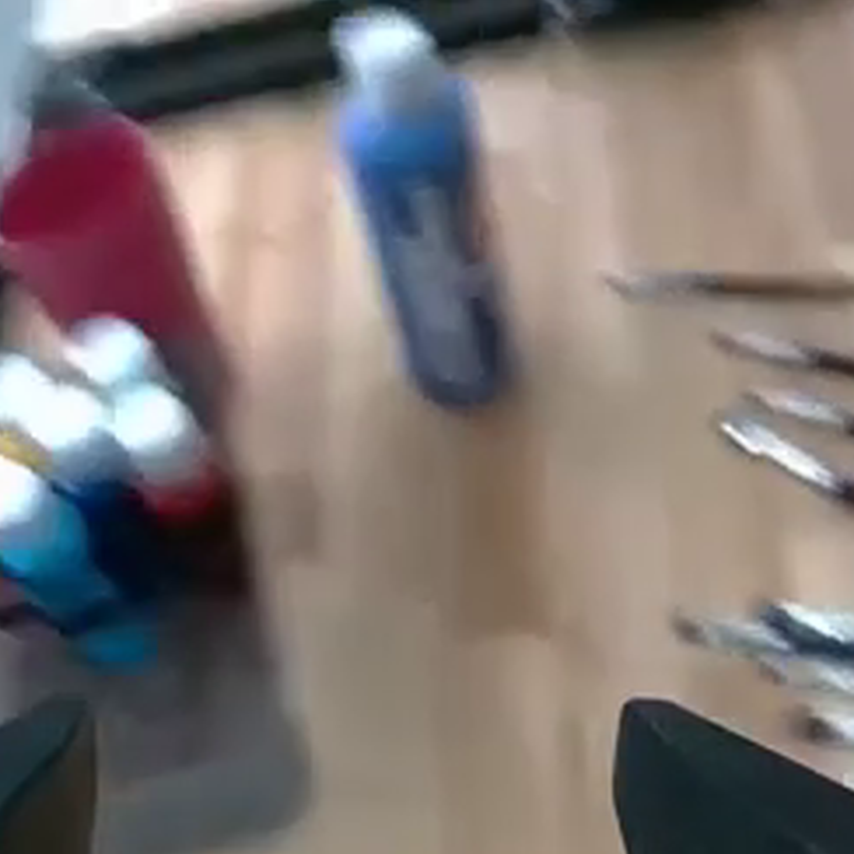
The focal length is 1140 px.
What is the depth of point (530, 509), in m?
0.461
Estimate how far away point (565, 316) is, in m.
0.510
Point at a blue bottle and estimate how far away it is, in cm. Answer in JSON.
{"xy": [407, 113], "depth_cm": 39.5}
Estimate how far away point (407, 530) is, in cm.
47.2
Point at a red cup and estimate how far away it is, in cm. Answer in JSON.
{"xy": [89, 243], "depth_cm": 43.7}
